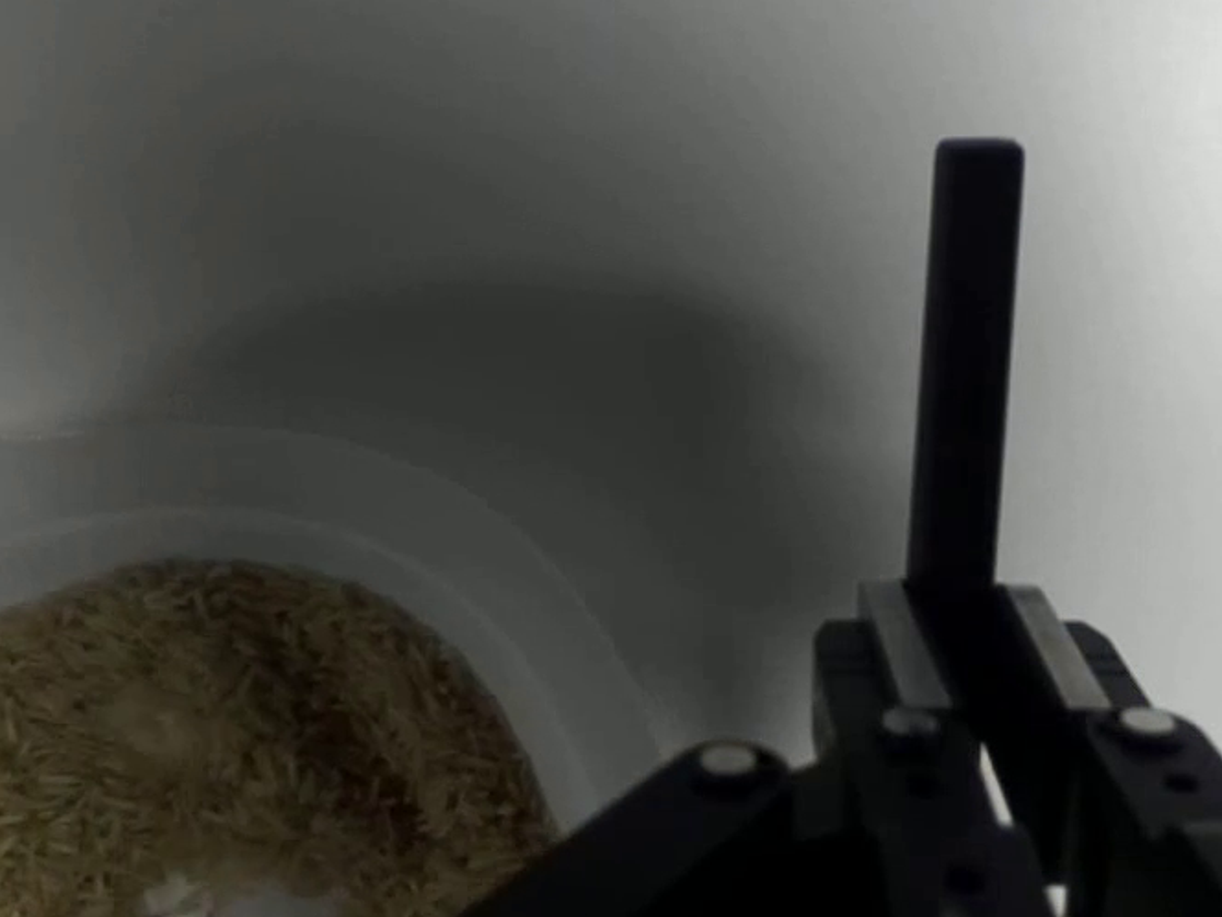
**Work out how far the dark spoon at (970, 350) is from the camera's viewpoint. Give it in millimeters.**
159 millimeters.

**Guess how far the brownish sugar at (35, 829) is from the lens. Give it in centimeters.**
29.3 centimeters.

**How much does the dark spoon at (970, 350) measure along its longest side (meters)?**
0.053 meters.

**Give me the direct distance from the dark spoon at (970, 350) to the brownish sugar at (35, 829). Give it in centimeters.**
24.1 centimeters.

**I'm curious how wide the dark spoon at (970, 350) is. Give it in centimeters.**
1.0 centimeters.

